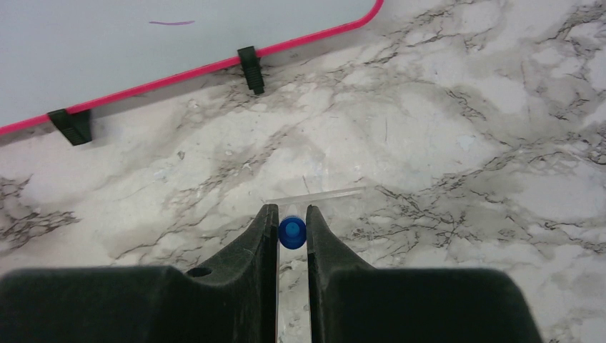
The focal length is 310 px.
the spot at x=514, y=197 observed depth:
26.1 centimeters
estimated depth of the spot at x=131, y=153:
26.6 centimeters
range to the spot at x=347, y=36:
27.0 centimeters
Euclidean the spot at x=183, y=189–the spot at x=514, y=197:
28.1 centimeters
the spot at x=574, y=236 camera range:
25.9 centimeters
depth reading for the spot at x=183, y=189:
26.4 centimeters
